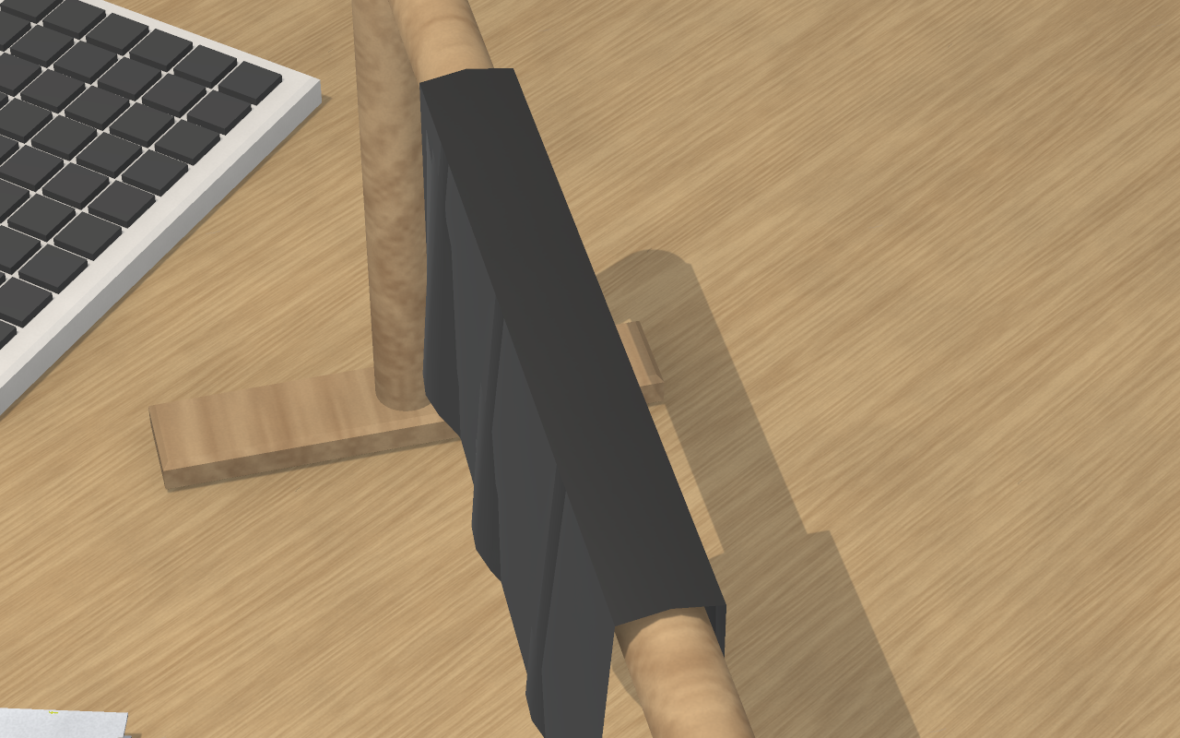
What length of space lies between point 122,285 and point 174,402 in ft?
0.219

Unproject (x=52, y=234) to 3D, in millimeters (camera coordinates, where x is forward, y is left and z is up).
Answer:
(1060, 178, 44)

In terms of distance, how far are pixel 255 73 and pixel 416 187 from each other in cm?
19.5

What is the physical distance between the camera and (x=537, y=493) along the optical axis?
0.717 meters

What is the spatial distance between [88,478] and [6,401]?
0.042m

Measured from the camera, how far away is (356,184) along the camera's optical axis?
1.104m

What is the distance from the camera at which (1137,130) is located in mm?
1126

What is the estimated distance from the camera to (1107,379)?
1.031 meters

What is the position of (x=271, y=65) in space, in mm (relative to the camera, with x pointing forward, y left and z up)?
(1130, 112, 107)

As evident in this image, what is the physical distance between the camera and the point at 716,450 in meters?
1.007

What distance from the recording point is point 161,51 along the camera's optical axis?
1131 mm

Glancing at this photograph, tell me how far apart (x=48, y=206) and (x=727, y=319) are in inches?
9.04

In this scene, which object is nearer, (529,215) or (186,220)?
(529,215)

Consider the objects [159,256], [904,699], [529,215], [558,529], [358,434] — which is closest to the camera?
[558,529]

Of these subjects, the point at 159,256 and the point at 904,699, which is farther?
the point at 159,256

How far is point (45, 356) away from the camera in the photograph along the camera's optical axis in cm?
102.8

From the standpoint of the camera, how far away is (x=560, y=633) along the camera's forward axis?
0.711m

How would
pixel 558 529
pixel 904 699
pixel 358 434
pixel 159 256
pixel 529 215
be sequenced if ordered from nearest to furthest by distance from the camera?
pixel 558 529, pixel 529 215, pixel 904 699, pixel 358 434, pixel 159 256

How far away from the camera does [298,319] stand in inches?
41.42

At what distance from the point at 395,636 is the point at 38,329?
0.556ft

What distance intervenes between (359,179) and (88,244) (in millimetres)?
103

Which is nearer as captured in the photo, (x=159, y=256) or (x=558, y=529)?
(x=558, y=529)

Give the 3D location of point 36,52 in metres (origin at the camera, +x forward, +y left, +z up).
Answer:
(1.130, 0.195, 0.112)
